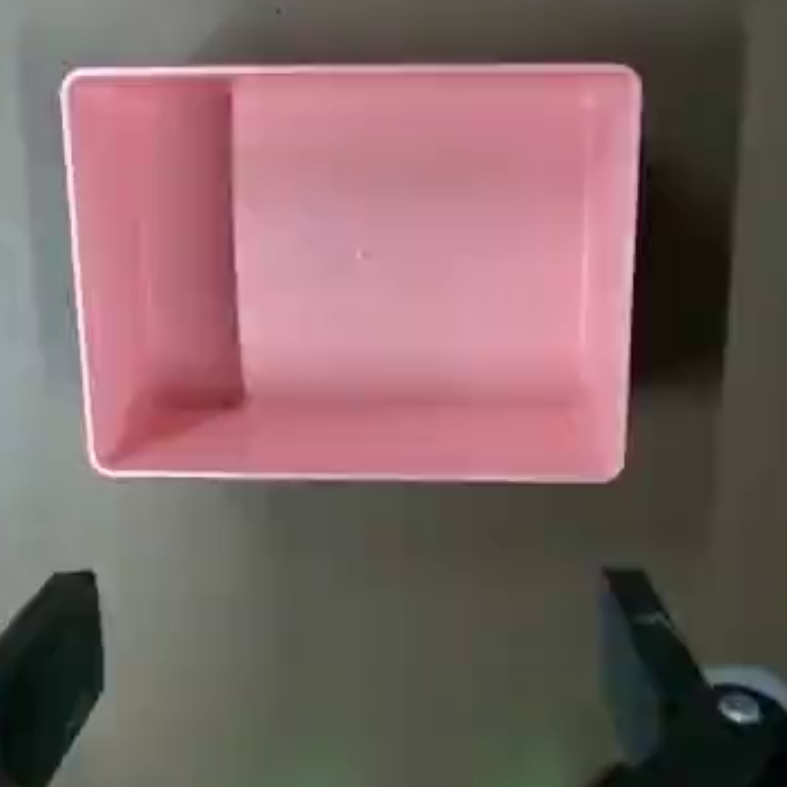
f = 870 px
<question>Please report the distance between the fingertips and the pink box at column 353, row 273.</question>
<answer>43.8cm.</answer>
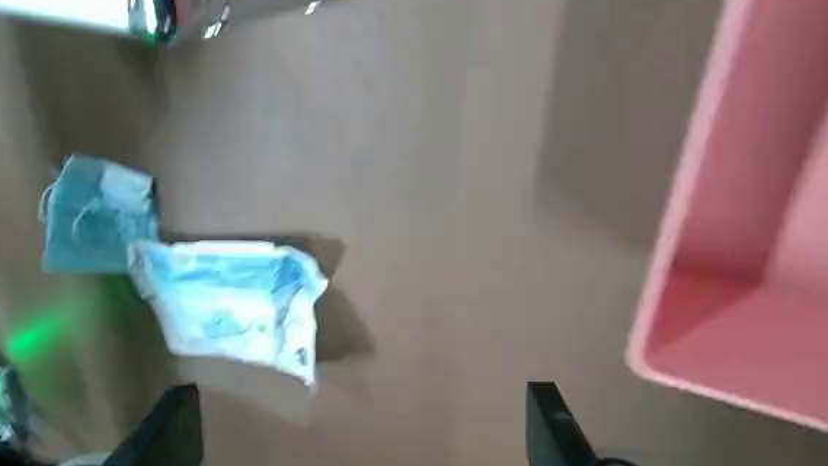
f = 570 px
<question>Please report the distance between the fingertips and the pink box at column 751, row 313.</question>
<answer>26.8cm.</answer>
